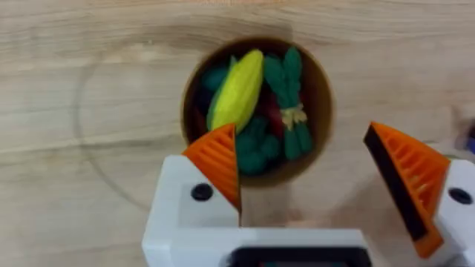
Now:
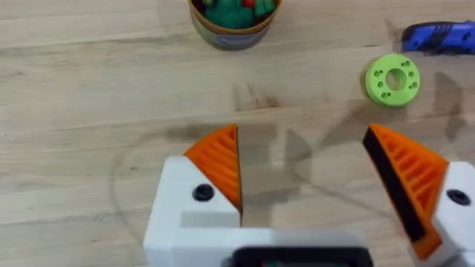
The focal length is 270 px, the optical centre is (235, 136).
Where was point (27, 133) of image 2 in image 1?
out of view
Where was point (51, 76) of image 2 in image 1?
[11, 236]
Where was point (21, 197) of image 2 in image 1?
out of view
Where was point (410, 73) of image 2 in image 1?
out of view
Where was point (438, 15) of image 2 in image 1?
out of view
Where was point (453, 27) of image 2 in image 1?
out of view
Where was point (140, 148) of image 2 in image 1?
out of view
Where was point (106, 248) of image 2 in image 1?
out of view
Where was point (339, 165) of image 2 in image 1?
out of view
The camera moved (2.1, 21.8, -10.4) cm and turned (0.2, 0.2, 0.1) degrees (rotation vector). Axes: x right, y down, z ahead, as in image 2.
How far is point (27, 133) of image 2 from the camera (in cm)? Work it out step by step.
Same point in image 1: out of view, so can't triangulate
Estimated depth ≈ 43.9 cm
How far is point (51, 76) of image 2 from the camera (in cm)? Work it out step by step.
Same point in image 1: (11, 236)
Lens distortion: small
Corrected for the turn = (11, 236) rotated by (-0.2, -0.2, -0.1) degrees = (9, 238)
Disparity in y = 238 - 76 = 162 px
Pixels from centre = 238 - 136 = 102 px
Depth = (focal length · move down - pixels from centre · move ahead) / disparity = (270 · 21.8 - 102 · (-10.4)) / 162 = (5886 - (-1060.8)) / 162 = 6946.8 / 162 = 42.9 cm
